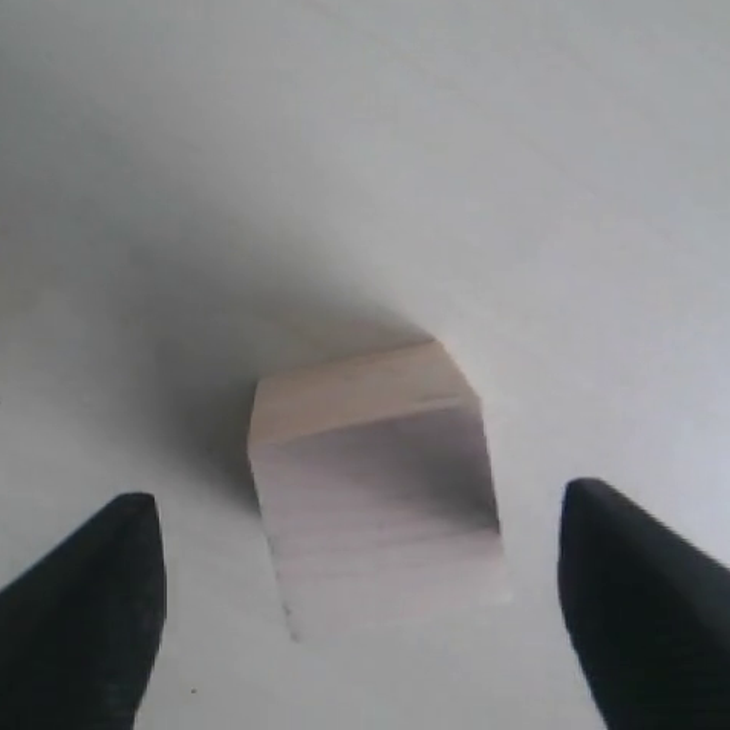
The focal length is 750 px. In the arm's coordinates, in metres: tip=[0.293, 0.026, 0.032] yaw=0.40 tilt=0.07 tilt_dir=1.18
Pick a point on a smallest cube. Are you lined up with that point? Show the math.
Smallest cube: pixel (374, 492)
Spot straight below the gripper: (354, 520)
Offset right in the picture ≈ 0.003 m
Offset up in the picture ≈ 0.005 m
Picture right, in the arm's axes = (cos(yaw), sin(yaw)) = (cos(0.40), sin(0.40)) = (0.921, 0.389)
Picture up, in the arm's axes = (-sin(yaw), cos(yaw)) = (-0.389, 0.921)
Move = offset right × picture right + offset up × picture up = 0.003 × (0.921, 0.389) + 0.005 × (-0.389, 0.921) = (0.001, 0.006) m
Goal = tip + move = (0.293, 0.026) + (0.001, 0.006) = (0.294, 0.032) m
Distance to move = √(0.001² + 0.006²) = 0.006 m
Lined up (within 0.02 m)? 0.006 < 0.02, so yes
